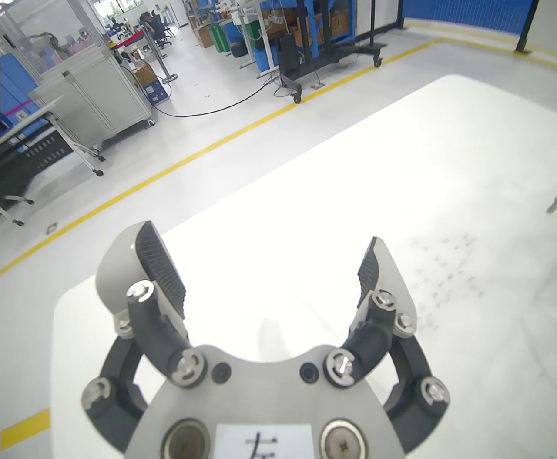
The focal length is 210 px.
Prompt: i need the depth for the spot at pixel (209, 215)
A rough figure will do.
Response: 37 centimetres

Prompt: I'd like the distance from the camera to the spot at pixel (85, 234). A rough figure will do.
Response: 157 centimetres

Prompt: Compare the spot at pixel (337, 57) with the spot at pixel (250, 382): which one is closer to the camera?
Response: the spot at pixel (250, 382)

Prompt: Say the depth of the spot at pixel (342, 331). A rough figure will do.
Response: 23 centimetres

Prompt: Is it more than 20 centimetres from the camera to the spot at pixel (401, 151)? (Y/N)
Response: Y

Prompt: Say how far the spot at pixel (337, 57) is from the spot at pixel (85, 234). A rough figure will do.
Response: 278 centimetres

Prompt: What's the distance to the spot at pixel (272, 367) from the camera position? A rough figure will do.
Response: 6 centimetres

